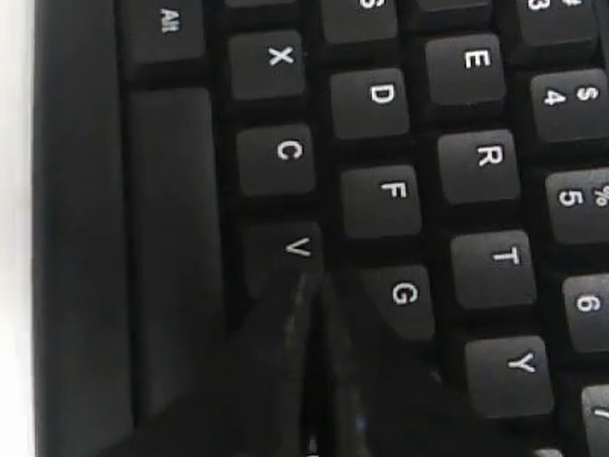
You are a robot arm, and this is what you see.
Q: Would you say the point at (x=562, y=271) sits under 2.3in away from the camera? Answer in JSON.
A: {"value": false}
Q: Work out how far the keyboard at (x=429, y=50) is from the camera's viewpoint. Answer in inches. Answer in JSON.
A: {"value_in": 5.6}
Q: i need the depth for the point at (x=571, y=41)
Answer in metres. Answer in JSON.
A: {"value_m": 0.141}
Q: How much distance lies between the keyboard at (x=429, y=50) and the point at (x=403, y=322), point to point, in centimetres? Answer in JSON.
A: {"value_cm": 5.2}
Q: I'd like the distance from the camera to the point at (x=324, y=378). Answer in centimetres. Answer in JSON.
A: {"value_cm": 10.0}
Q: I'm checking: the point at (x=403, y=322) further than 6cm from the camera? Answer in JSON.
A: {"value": true}
